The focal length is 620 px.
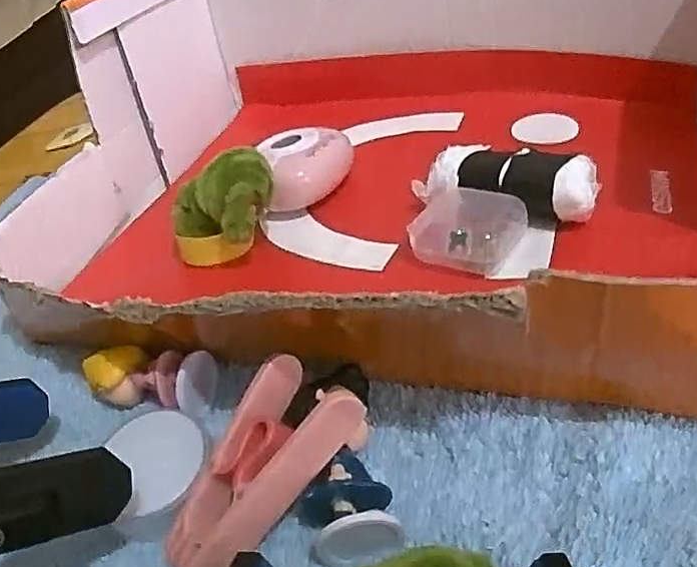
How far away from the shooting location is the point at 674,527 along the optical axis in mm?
120

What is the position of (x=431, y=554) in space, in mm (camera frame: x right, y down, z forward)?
(16, 53, 112)

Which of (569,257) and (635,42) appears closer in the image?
(569,257)

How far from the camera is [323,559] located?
0.132 meters

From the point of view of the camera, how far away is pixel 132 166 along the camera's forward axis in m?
0.289

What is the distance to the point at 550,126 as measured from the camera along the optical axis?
0.278 metres

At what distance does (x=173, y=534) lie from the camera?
0.455 feet

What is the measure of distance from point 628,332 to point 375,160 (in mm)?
177

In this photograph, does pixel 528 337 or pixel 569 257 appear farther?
pixel 569 257

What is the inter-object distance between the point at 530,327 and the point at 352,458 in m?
0.053

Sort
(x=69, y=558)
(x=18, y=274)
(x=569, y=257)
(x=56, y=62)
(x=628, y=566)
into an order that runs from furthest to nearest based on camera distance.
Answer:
(x=56, y=62)
(x=18, y=274)
(x=569, y=257)
(x=69, y=558)
(x=628, y=566)

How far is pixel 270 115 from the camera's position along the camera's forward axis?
0.348 m

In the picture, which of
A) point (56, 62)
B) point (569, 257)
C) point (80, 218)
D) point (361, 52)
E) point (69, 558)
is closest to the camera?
point (69, 558)

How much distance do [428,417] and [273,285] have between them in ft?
0.252

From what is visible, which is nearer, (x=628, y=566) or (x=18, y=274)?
(x=628, y=566)

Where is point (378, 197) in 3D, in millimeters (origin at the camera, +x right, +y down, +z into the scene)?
(12, -35, 252)

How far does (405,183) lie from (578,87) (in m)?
0.113

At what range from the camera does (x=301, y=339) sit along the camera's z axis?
0.159m

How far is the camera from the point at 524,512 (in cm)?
13.4

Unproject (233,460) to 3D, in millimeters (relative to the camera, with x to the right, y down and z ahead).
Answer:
(-28, 41, 141)

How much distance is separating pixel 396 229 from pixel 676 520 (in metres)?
0.143

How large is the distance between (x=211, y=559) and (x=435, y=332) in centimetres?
7.5

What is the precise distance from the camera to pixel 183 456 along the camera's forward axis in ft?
0.517
